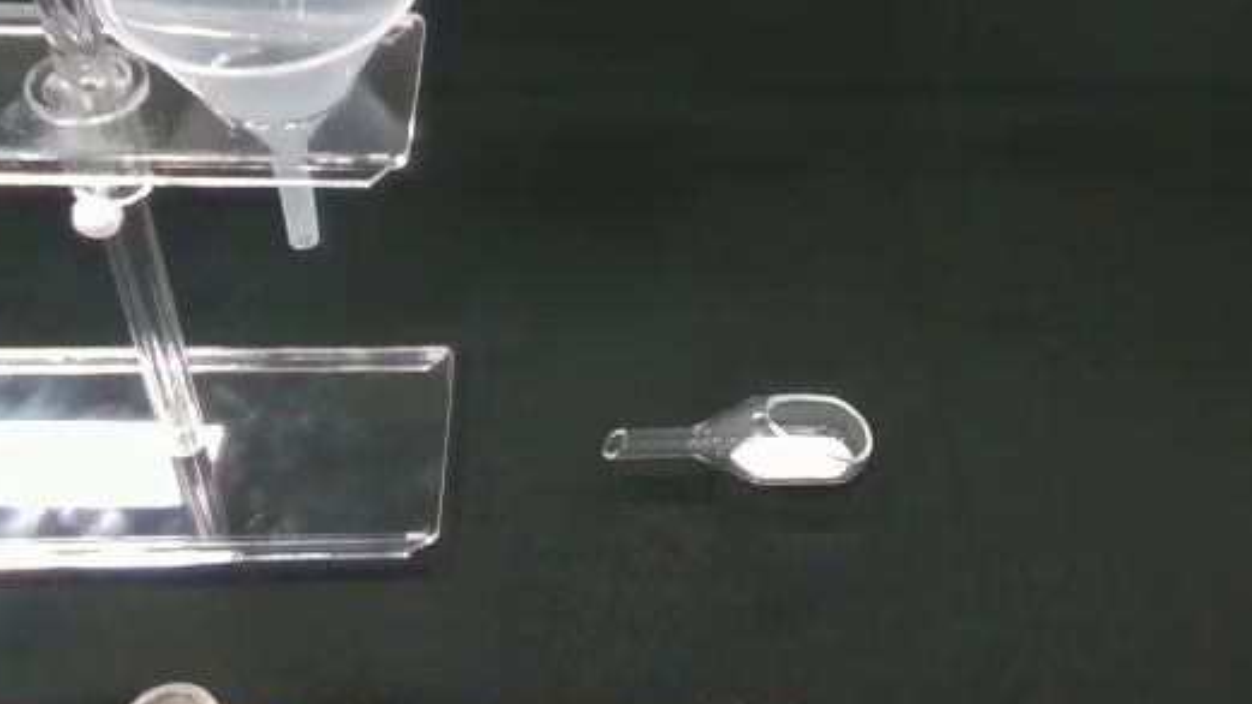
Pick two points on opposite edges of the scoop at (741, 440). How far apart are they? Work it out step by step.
Real span ≈ 10.8 cm
Opposite edges: (604, 440), (873, 440)
Span in pixels = 873 − 604 = 269 px
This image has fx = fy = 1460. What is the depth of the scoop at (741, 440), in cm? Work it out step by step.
Distance from the camera = focal length × real span ÷ span in pixels = 1460 × 10.8 ÷ 269 = 58.6 cm
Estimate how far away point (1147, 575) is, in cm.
56.3
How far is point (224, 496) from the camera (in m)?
0.558
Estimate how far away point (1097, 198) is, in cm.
72.3
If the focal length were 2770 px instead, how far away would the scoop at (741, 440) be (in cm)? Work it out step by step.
Distance from the camera = focal length × real span ÷ span in pixels = 2770 × 10.8 ÷ 269 = 111.2 cm
